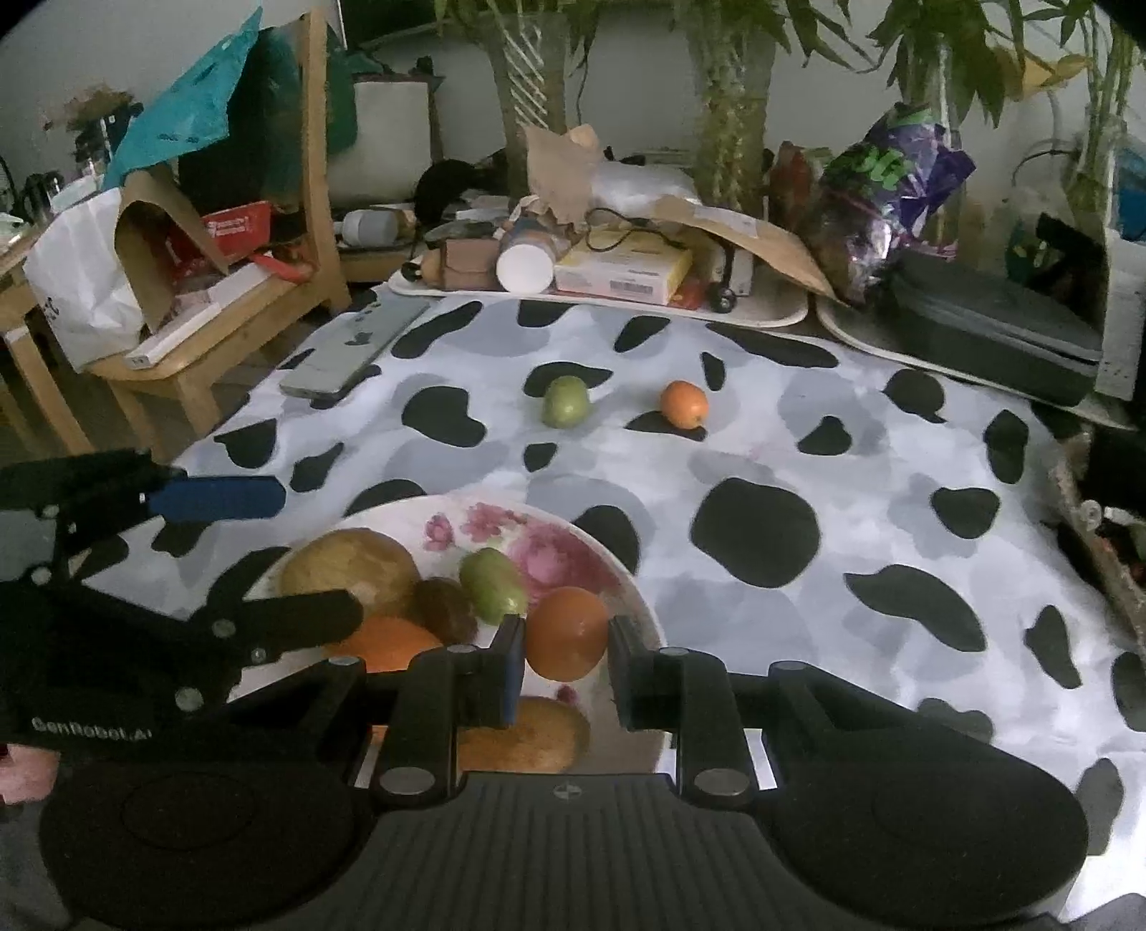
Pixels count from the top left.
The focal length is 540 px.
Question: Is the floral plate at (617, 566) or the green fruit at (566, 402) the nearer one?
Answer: The floral plate.

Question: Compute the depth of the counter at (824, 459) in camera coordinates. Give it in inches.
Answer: 12.0 in.

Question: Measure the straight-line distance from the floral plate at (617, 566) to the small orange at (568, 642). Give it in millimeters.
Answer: 97 mm.

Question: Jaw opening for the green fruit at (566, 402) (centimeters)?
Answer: 3.2 cm.

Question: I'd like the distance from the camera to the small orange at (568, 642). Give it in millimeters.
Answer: 133 mm.

